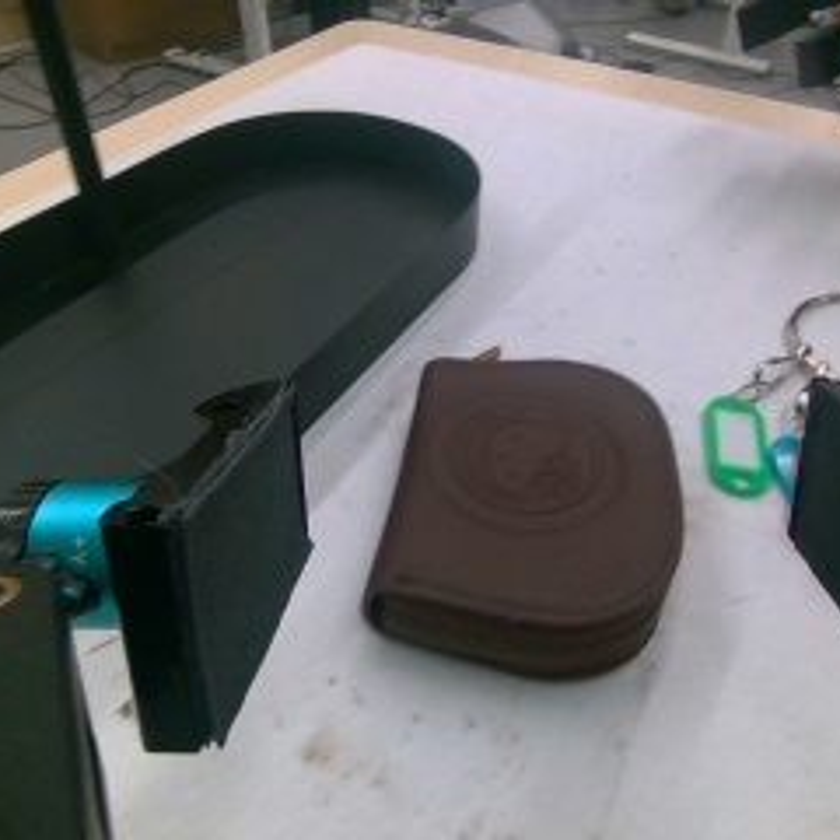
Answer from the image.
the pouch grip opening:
8.2 cm
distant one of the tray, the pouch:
the tray
